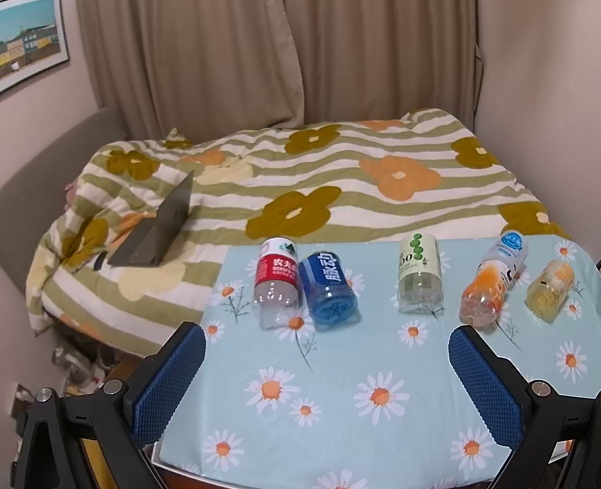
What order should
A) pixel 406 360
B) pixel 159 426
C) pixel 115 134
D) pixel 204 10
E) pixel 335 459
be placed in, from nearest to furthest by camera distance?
pixel 159 426 → pixel 335 459 → pixel 406 360 → pixel 204 10 → pixel 115 134

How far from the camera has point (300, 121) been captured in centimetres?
139.8

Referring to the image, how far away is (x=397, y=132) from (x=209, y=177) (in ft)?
2.873

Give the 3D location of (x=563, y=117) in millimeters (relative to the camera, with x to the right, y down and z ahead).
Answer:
(906, -453, 623)

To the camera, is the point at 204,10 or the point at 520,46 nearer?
the point at 520,46

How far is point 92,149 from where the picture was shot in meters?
1.239

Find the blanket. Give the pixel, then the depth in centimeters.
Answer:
(330, 180), 95.1 centimeters

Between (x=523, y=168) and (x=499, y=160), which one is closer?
(x=523, y=168)

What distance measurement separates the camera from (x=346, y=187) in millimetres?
898

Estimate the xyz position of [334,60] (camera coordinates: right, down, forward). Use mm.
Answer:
(157, -961, 1294)

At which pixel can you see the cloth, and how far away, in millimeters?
(377, 406), 293 millimeters

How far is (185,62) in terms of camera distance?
4.261 ft

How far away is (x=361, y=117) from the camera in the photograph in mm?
1506

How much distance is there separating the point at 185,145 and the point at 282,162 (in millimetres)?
759

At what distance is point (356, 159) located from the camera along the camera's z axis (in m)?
1.020

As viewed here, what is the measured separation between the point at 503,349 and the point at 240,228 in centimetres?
77.1

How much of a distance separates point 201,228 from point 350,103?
42.39 inches

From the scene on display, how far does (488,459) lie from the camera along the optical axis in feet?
0.674

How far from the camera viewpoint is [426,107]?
1463 mm
